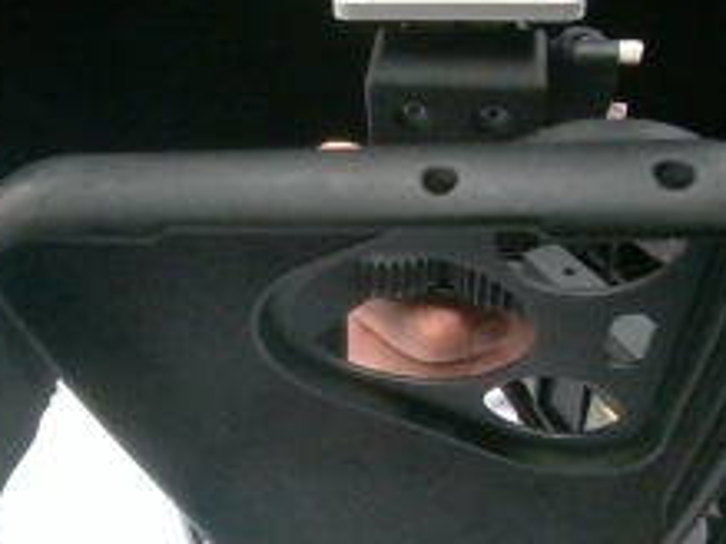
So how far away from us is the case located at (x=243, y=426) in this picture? 8.5 cm
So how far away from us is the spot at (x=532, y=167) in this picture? 6.4 cm
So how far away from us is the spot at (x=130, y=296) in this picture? 7.3 cm
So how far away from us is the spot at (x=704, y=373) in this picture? 7.4 cm
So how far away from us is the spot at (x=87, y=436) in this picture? 29.2 cm
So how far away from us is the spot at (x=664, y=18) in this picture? 110.0 cm
